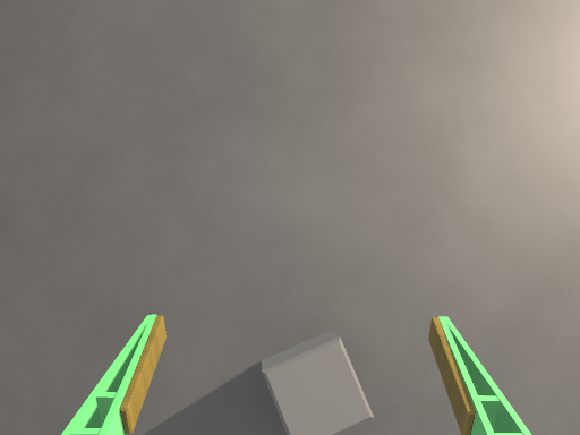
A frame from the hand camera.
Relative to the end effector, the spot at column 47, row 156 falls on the left.
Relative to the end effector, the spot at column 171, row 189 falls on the left.
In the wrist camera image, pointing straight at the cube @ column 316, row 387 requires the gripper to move down.
